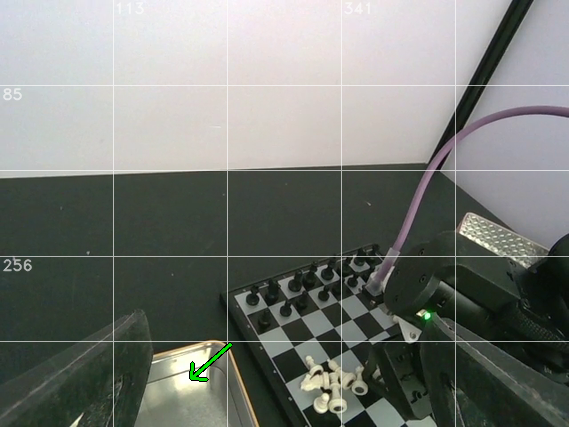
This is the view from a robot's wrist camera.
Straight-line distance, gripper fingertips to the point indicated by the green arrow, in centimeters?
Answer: around 32.7 cm
